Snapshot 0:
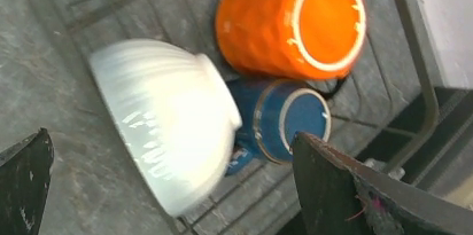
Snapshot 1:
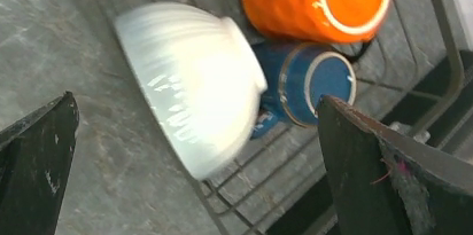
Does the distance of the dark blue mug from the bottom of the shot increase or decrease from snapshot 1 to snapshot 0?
decrease
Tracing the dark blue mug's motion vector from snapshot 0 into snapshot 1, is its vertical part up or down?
up
